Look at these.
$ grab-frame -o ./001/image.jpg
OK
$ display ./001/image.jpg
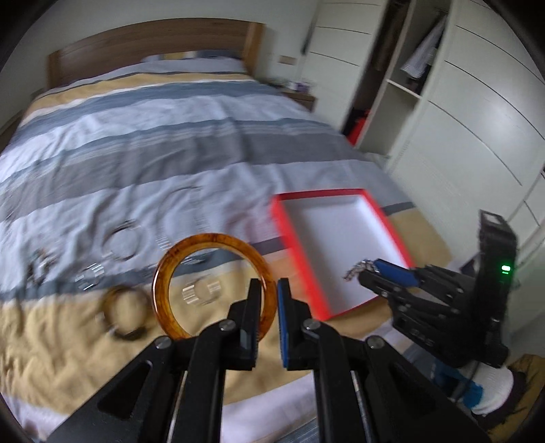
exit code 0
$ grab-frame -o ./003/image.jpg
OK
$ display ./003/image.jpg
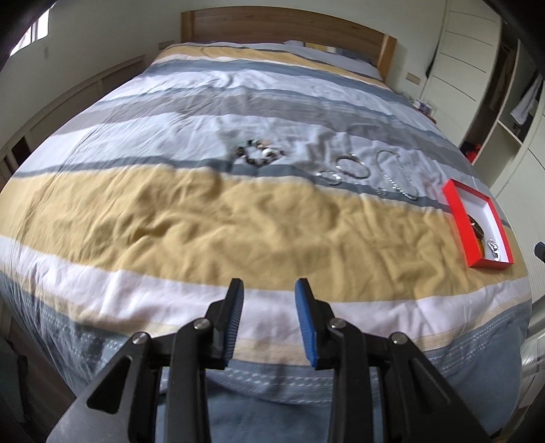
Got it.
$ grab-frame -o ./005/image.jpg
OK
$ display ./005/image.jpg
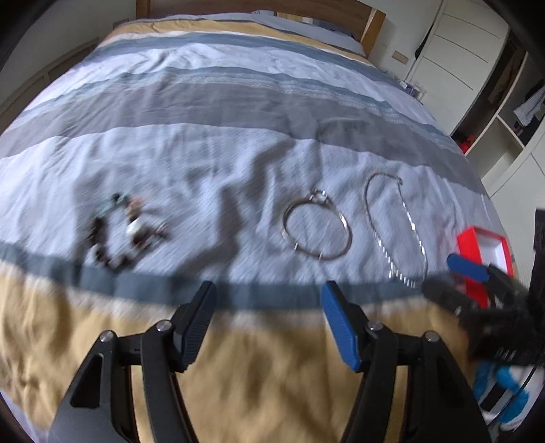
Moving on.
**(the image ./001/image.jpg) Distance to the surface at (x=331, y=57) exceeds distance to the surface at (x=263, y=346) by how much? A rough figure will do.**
About 101 cm.

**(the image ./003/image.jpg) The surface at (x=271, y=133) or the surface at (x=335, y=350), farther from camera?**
The surface at (x=271, y=133).

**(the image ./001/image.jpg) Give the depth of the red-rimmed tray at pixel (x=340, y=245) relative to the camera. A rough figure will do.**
About 35 cm.

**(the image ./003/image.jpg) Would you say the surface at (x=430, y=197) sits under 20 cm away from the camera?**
Nope.

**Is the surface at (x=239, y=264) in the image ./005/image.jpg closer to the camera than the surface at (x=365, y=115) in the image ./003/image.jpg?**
Yep.

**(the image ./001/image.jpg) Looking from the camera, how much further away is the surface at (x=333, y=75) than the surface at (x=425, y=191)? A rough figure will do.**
About 36 cm.

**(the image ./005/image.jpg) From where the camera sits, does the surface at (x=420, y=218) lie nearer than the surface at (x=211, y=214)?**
Nope.

